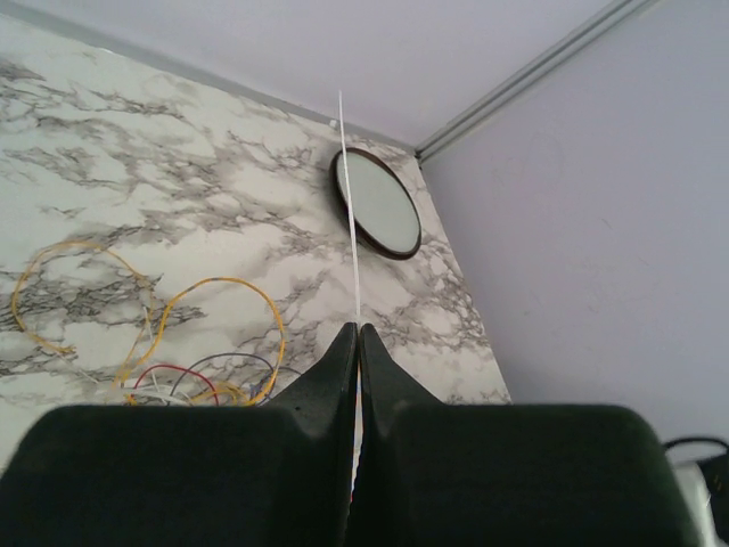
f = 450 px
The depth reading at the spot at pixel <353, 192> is 69 centimetres.
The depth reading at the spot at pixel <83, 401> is 34 centimetres.
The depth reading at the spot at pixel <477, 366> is 78 centimetres.
